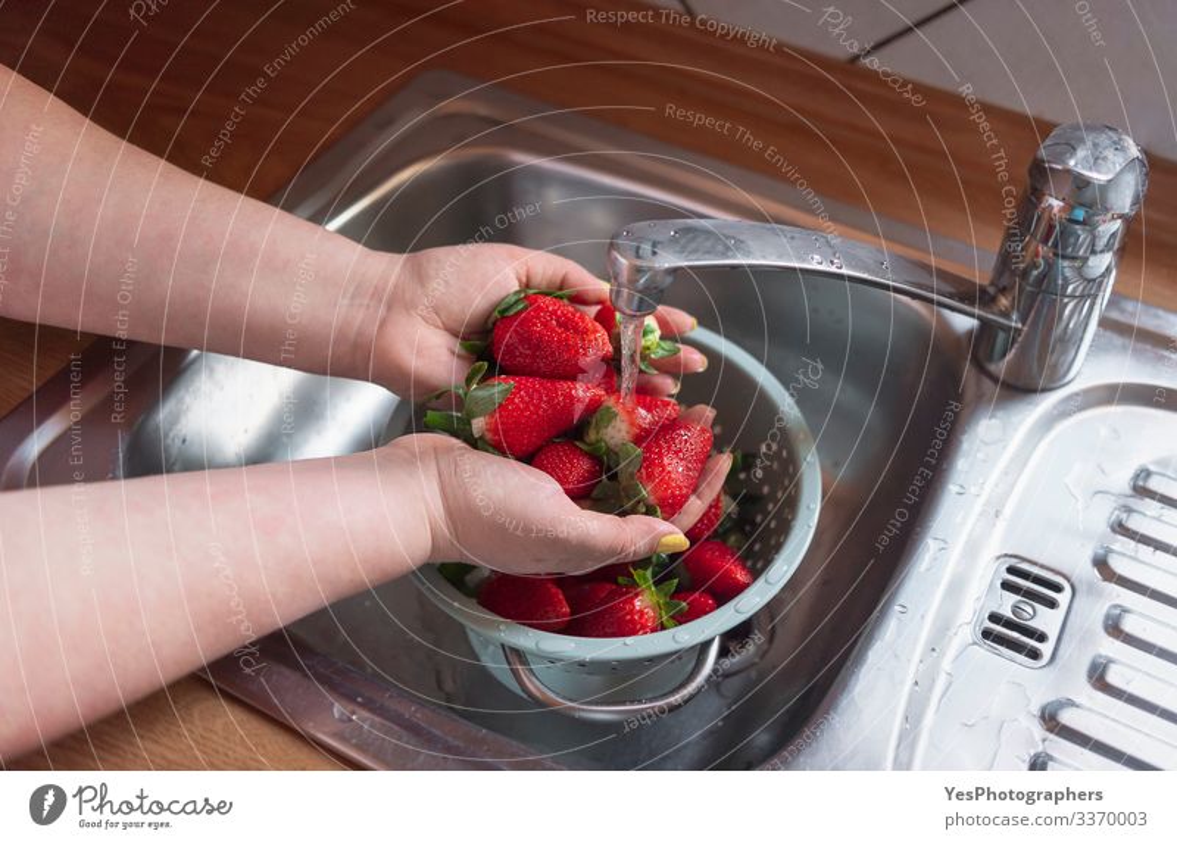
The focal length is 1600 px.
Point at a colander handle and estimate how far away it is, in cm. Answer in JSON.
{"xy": [614, 708], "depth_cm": 79.0}
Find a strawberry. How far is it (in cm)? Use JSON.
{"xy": [515, 412], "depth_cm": 79.3}
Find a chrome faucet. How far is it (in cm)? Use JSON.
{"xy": [1015, 292], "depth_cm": 80.7}
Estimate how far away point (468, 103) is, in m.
0.979
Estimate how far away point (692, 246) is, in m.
0.747
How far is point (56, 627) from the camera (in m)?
0.676
